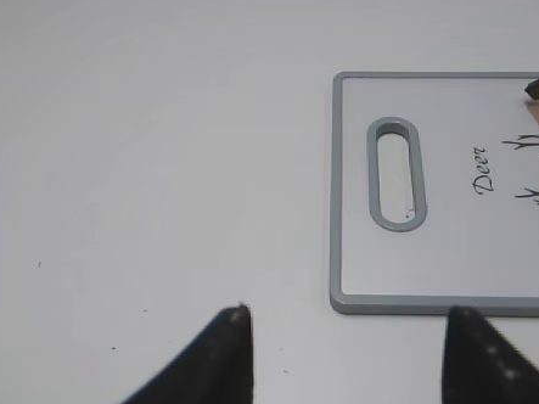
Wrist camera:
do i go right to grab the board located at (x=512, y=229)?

yes

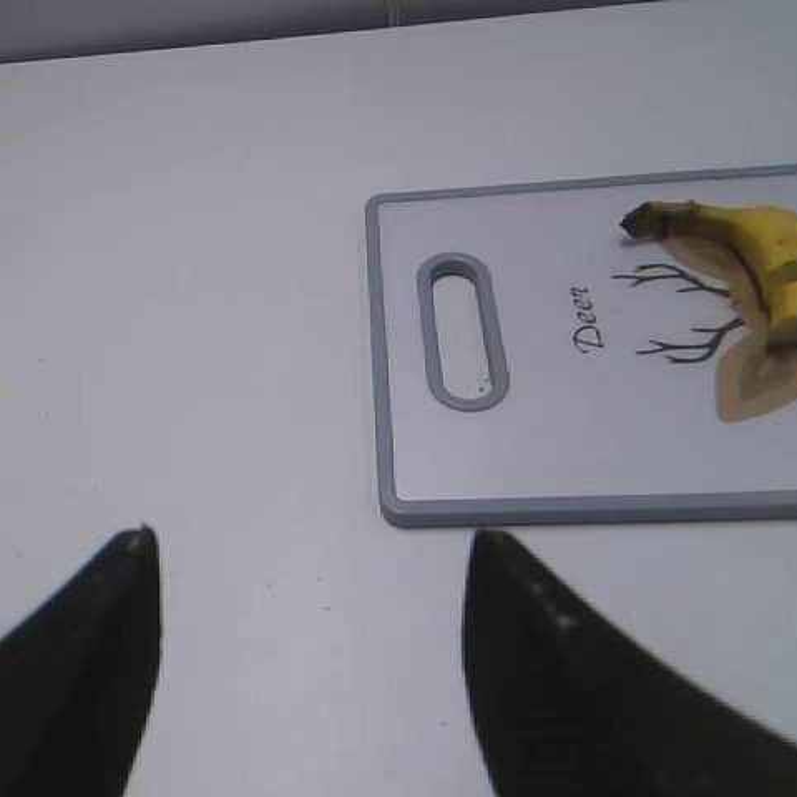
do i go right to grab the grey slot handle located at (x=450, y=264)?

yes

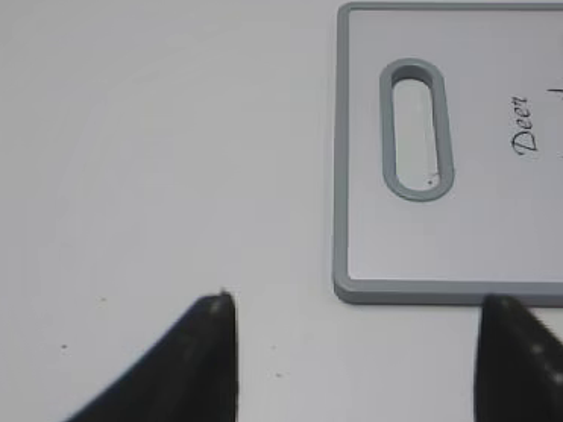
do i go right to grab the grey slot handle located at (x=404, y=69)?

yes

